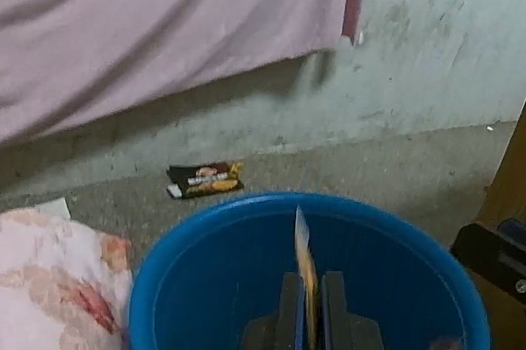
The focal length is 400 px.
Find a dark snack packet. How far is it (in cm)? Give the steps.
Pixel: (206, 181)
Opposite edges: (169, 183), (240, 178)
Apparent size = √((240 − 169)² + (183 − 178)²) = 71 px
Real size ≈ 21.3 cm
Distance from the camera = focal length × real size ÷ apparent size = 400 × 21.3 ÷ 71 = 120.0 cm
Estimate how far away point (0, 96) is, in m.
0.692
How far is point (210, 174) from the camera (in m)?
1.179
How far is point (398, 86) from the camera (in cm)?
147.7
